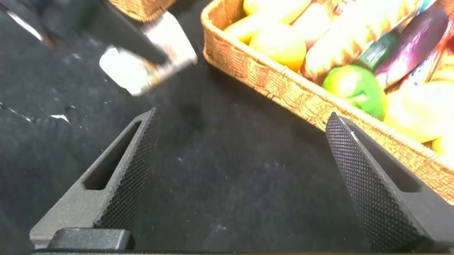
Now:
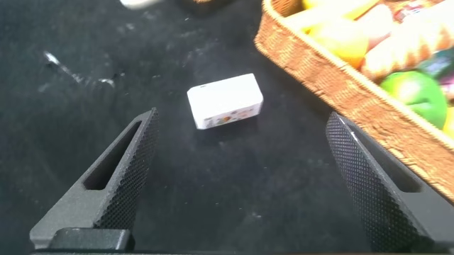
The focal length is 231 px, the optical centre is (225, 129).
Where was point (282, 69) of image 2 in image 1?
[233, 77]
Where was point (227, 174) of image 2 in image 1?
[189, 191]
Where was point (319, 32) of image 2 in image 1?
[257, 40]
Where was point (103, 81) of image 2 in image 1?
[56, 117]
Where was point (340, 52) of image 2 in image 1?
[278, 58]
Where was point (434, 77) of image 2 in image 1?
[373, 66]
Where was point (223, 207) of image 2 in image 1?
[189, 225]
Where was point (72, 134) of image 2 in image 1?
[27, 177]
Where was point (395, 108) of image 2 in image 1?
[336, 104]
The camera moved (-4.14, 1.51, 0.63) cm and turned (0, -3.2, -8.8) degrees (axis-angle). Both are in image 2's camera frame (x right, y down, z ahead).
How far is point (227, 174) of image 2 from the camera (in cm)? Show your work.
Match in image 1: (189, 191)
Lens distortion: small
Corrected for the turn = (189, 191) rotated by (0, 3.2, 8.8) degrees = (193, 185)
Parallax in x = 193 - 227 = -34 px
Pixels from centre = 193 - 225 = -32 px
Depth = (focal length × move right - pixels from centre × move ahead) / parallax = (231 × (-4.14) - (-32) × 0.63) / (-34) = (-956.34 - (-20.16)) / (-34) = -936.18 / (-34) = 27.5 cm
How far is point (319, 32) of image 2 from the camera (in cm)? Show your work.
Match in image 1: (257, 40)
Lens distortion: small
Corrected for the turn = (257, 40) rotated by (0, 3.2, 8.8) degrees = (284, 46)
Parallax in x = 284 - 319 = -35 px
Pixels from centre = 284 - 225 = 59 px
Depth = (focal length × move right - pixels from centre × move ahead) / parallax = (231 × (-4.14) - 59 × 0.63) / (-35) = (-956.34 - 37.17) / (-35) = -993.51 / (-35) = 28.4 cm
